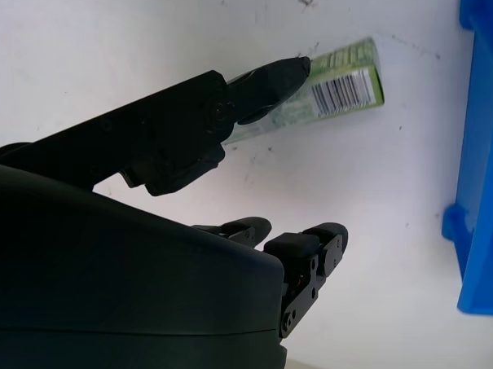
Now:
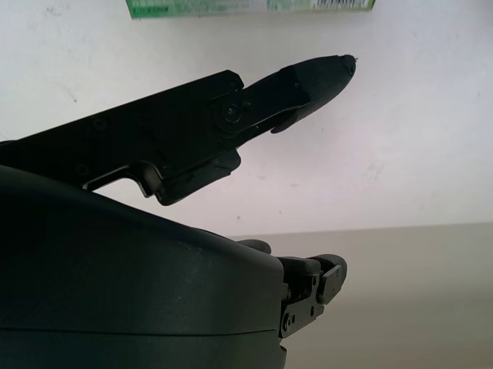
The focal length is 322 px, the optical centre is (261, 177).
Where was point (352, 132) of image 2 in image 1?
[324, 293]
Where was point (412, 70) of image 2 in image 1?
[383, 274]
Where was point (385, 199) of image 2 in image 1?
[335, 349]
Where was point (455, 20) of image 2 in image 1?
[421, 258]
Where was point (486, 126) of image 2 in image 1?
[431, 328]
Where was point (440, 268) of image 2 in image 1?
out of view
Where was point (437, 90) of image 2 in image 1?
[399, 292]
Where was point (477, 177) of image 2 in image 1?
[418, 361]
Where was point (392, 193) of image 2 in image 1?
[342, 346]
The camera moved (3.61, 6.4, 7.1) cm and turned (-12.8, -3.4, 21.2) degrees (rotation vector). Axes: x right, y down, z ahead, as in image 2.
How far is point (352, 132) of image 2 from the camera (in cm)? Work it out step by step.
Match in image 1: (324, 293)
Lens distortion: small
Corrected for the turn = (324, 293) rotated by (12.8, 3.4, -21.2) degrees = (364, 187)
Disparity in y = 187 - 132 = 55 px
Pixels from centre = 187 - 177 = 10 px
Depth = (focal length × move down - pixels from centre × move ahead) / disparity = (322 × 6.4 - 10 × 7.1) / 55 = (2060.8 - 71) / 55 = 1989.8 / 55 = 36.2 cm
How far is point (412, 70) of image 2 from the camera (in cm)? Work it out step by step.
Match in image 1: (383, 274)
Lens distortion: small
Corrected for the turn = (383, 274) rotated by (12.8, 3.4, -21.2) degrees = (416, 149)
Disparity in y = 149 - 70 = 79 px
Pixels from centre = 149 - 177 = -28 px
Depth = (focal length × move down - pixels from centre × move ahead) / disparity = (322 × 6.4 - (-28) × 7.1) / 79 = (2060.8 - (-198.8)) / 79 = 2259.6 / 79 = 28.6 cm
